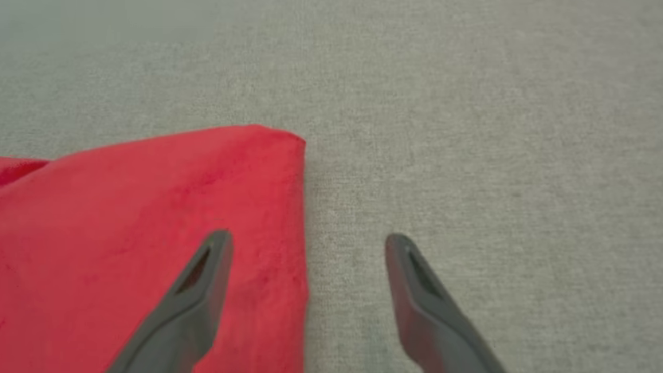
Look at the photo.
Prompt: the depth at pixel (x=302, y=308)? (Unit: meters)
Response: 0.148 m

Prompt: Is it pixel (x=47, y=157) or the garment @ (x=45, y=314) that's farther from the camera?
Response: pixel (x=47, y=157)

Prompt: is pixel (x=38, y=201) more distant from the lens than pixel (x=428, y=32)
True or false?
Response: false

